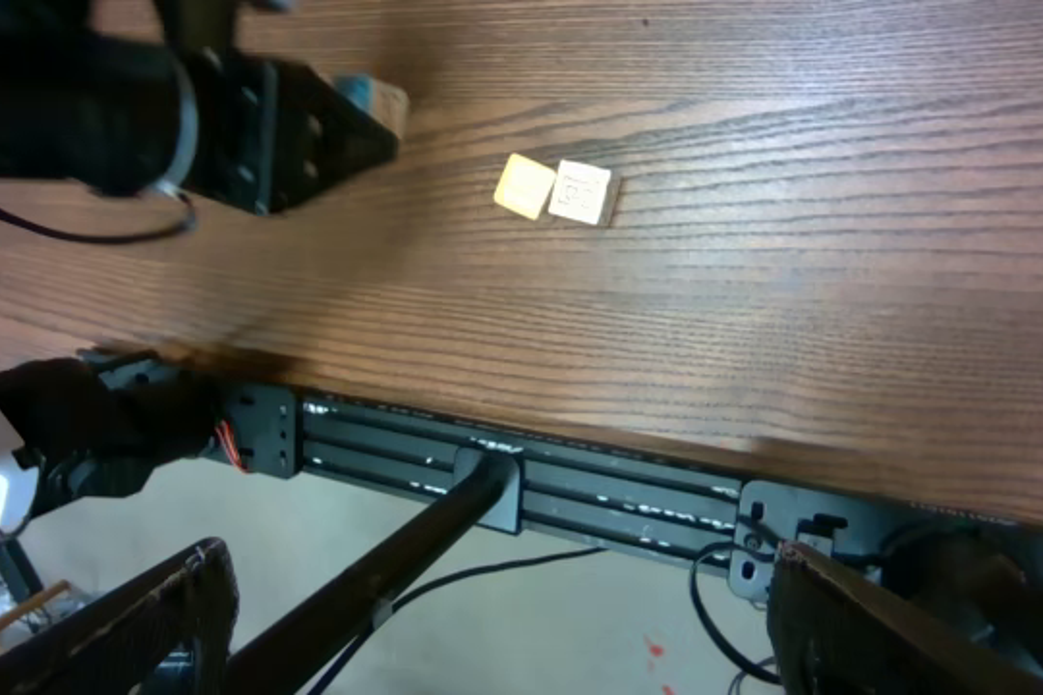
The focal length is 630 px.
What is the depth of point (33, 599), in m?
2.179
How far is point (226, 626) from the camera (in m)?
0.092
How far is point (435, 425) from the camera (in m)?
0.419
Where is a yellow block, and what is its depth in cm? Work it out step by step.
Location: (528, 180)
Edges: (513, 212), (535, 162)
Apparent size = √((535 - 513)² + (212 - 162)²) = 55 px
Real size ≈ 3.0 cm
Distance = focal length · real size / apparent size = 630 · 3.0 / 55 = 34.4 cm
